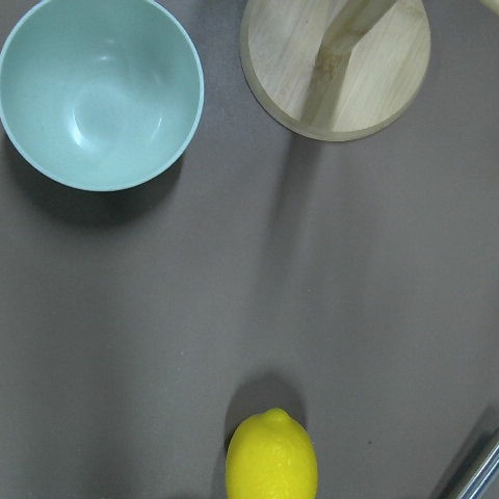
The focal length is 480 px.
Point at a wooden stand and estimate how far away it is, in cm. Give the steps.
Pixel: (335, 68)
Endpoints: (244, 70), (425, 70)
Apparent span = 425 - 244 = 181 px
True span ≈ 14.1 cm
Depth = focal length * true span / apparent span = 480 * 14.1 / 181 = 37.4 cm
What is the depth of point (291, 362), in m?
0.377
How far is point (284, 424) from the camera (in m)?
0.331
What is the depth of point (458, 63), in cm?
38.7
